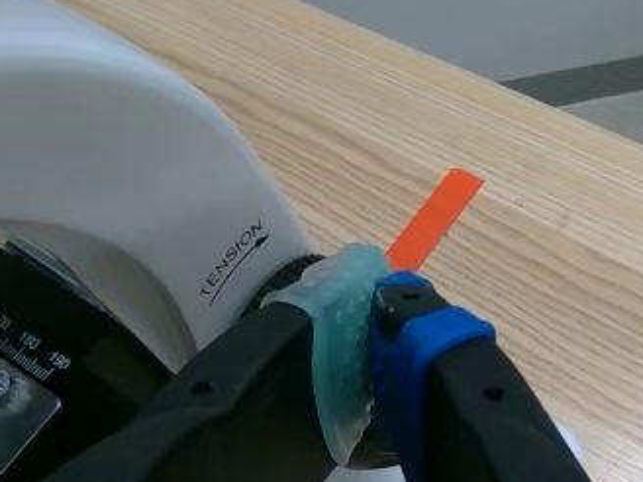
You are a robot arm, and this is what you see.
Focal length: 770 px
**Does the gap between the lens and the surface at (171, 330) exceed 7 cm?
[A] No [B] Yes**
B

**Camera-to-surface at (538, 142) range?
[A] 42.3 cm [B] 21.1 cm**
A

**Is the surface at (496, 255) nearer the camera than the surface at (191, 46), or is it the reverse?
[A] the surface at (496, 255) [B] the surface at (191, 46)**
A

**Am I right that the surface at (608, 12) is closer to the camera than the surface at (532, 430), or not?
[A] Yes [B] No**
B

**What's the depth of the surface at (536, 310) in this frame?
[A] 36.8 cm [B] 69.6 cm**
A

